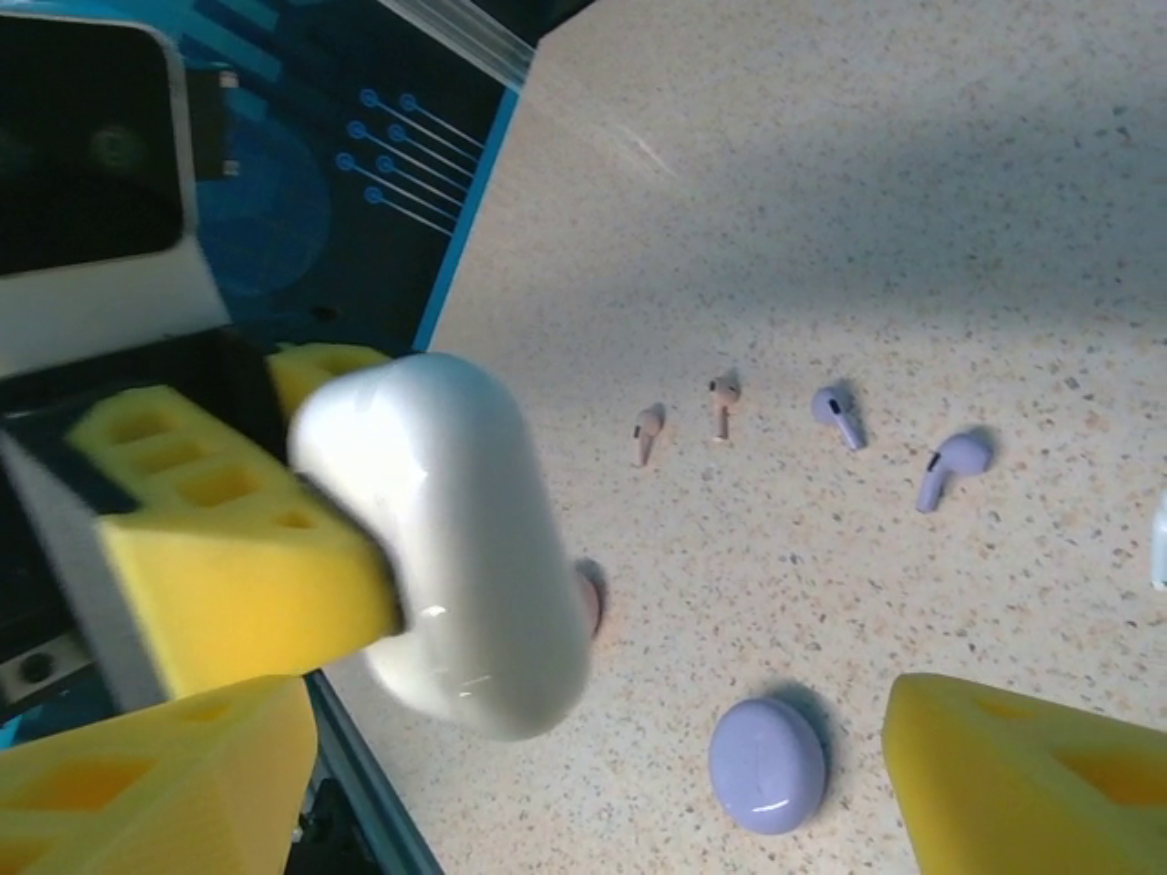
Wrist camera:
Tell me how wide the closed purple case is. roughly 4.6 cm
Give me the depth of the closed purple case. roughly 26.7 cm
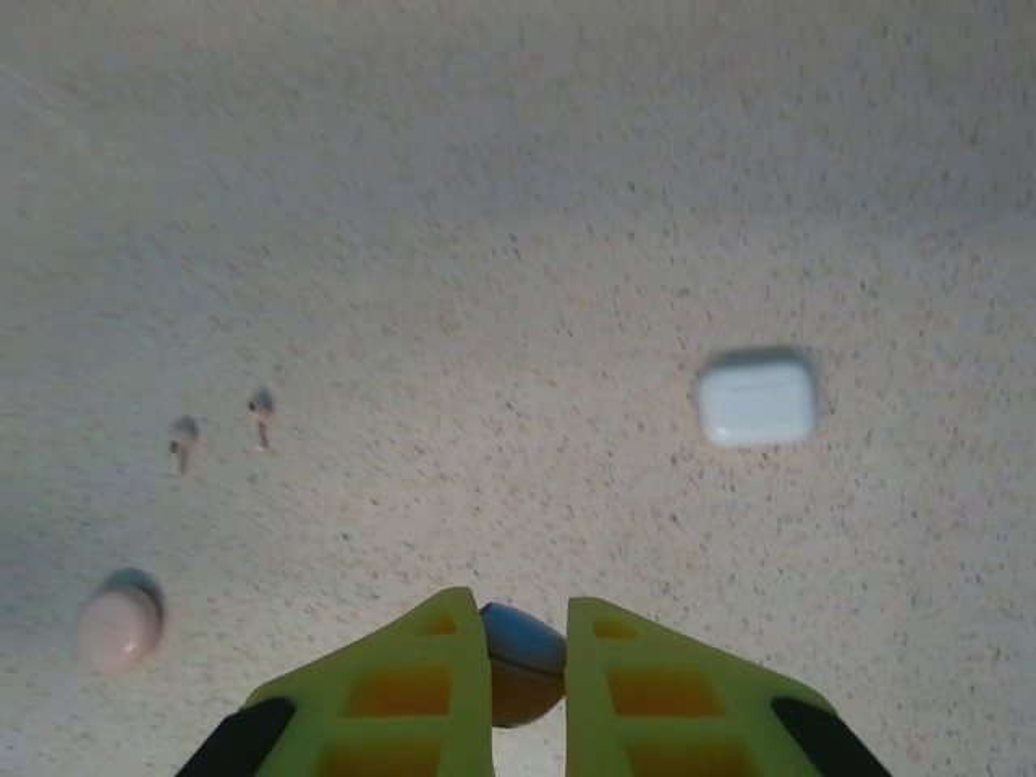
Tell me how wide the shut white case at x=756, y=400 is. roughly 5.8 cm
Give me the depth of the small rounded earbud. roughly 39.4 cm
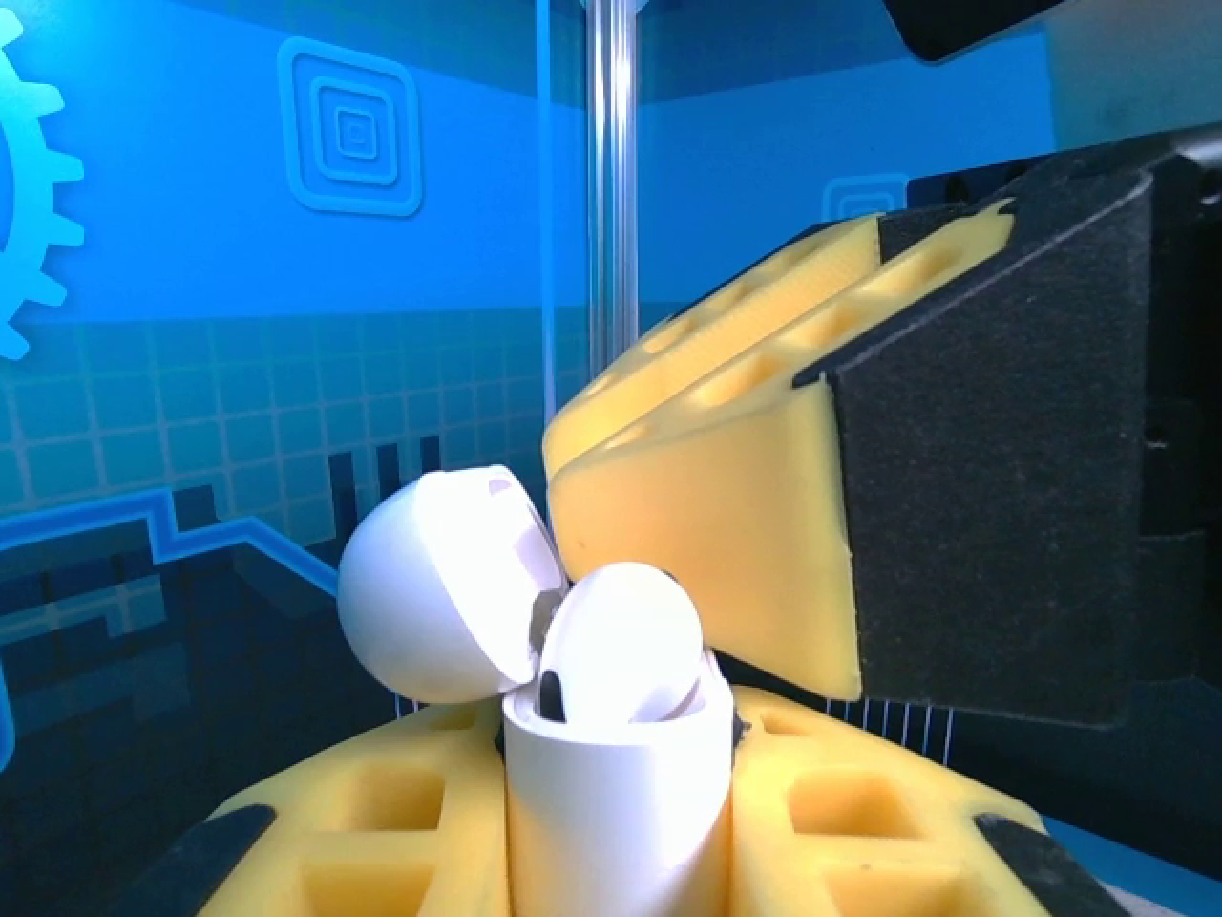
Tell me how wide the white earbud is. roughly 1.5 cm
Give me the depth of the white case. roughly 6.1 cm
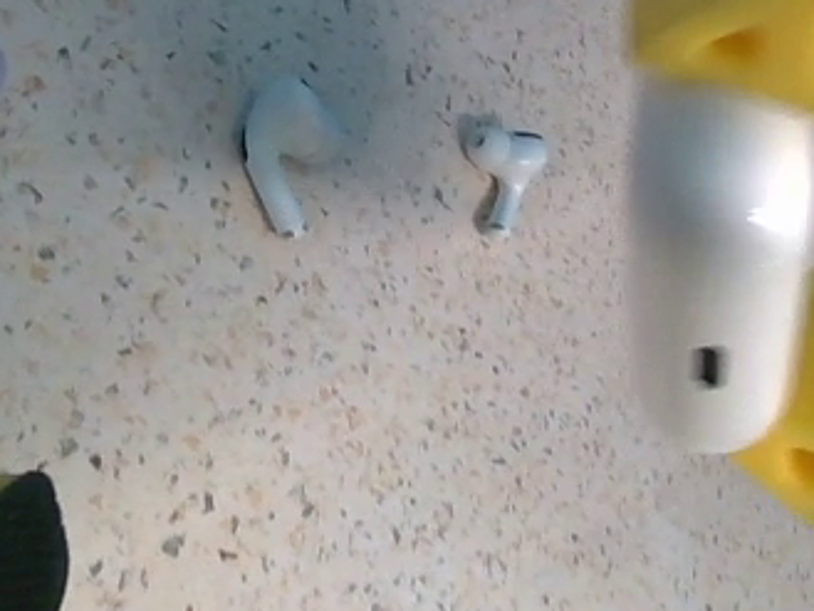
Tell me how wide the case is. roughly 2.0 cm
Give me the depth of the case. roughly 10.3 cm
